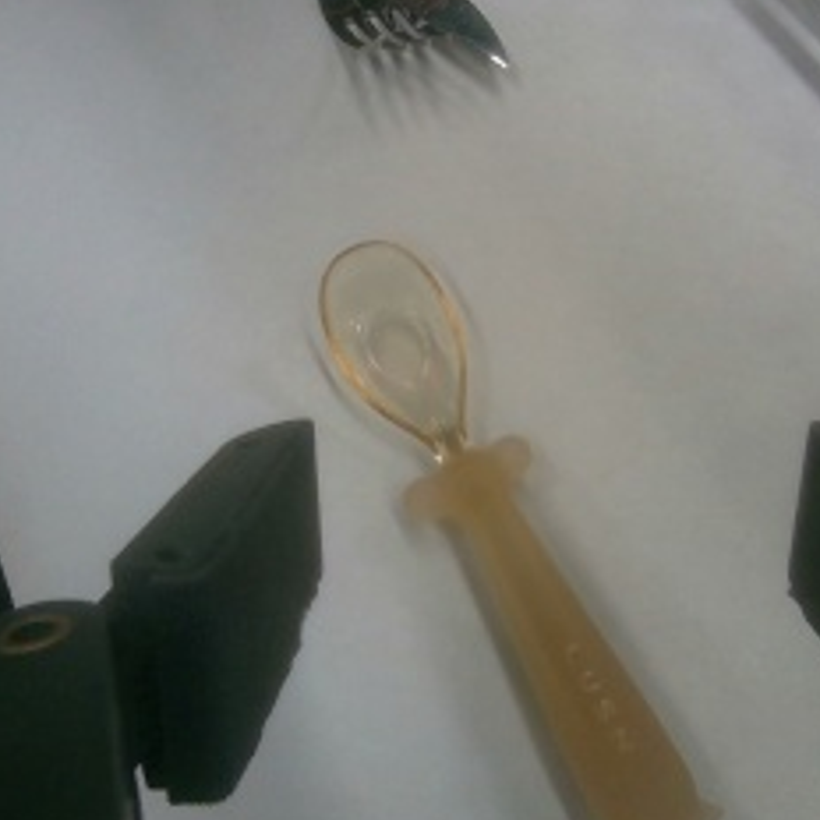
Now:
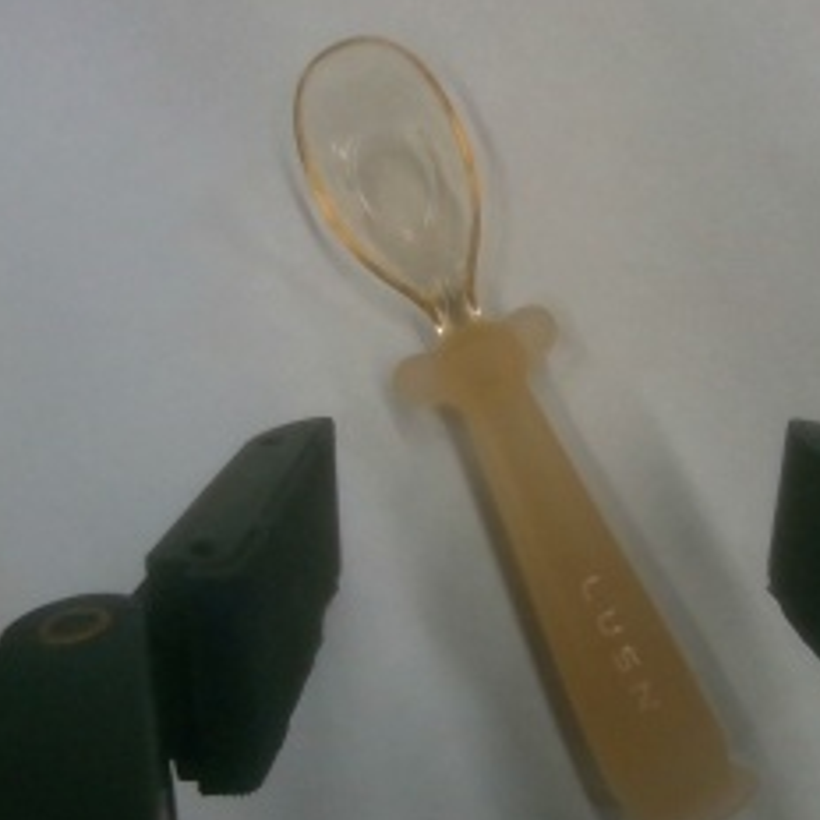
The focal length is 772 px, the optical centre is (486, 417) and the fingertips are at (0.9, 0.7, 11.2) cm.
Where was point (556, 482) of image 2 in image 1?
[538, 571]
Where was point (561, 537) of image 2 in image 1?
[544, 615]
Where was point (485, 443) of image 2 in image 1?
[479, 547]
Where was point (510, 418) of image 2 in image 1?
[499, 525]
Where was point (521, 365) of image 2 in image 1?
[504, 481]
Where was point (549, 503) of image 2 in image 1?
[533, 589]
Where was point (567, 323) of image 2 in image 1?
[540, 450]
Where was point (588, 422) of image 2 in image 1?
[563, 526]
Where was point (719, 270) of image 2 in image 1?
[659, 402]
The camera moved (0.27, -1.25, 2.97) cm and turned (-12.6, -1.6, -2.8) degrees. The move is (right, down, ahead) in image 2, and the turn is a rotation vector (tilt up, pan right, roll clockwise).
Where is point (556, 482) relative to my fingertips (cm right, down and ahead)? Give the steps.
Same point in image 1: (538, 571)
Lens distortion: small
Without the rotation = (538, 571) rotated by (12.6, 1.6, 2.8) degrees = (555, 402)
Parallax in y = 402 - 482 = -80 px
Pixels from centre = 402 - 417 = -15 px
Depth = (focal length * move down - pixels from centre * move ahead) / parallax = (772 * (-1.25) - (-15) * 2.97) / (-80) = (-965 - (-44.55)) / (-80) = -920.45 / (-80) = 11.5 cm
Right of the camera = (x - centre x) * depth / focal length = (556 - 486) * 11.5 / 772 = 1.0 cm
Down from the camera = (y - centre y) * depth / focal length = (482 - 417) * 11.5 / 772 = 1.0 cm
From the fingertips = (right, down, depth) - fingertips = (1.0, 1.0, 11.5) - (0.9, 0.7, 11.2) = (0.1, 0.3, 0.3) cm
If I closed now, would that point be between the fingertips? yes
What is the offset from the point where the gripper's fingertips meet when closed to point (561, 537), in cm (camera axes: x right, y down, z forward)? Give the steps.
Same point in image 1: (544, 615)
Lens distortion: small
Without the rotation = (544, 615) rotated by (12.6, 1.6, 2.8) degrees = (558, 444)
Parallax in y = 444 - 537 = -93 px
Pixels from centre = 444 - 417 = 27 px
Depth = (focal length * move down - pixels from centre * move ahead) / parallax = (772 * (-1.25) - 27 * 2.97) / (-93) = (-965 - 80.19) / (-93) = -1045.19 / (-93) = 11.2 cm
Right of the camera = (x - centre x) * depth / focal length = (561 - 486) * 11.2 / 772 = 1.1 cm
Down from the camera = (y - centre y) * depth / focal length = (537 - 417) * 11.2 / 772 = 1.7 cm
From the fingertips = (right, down, depth) - fingertips = (1.1, 1.7, 11.2) - (0.9, 0.7, 11.2) = (0.2, 1.0, 0.0) cm
If I closed now, would that point be between the fingertips? maybe
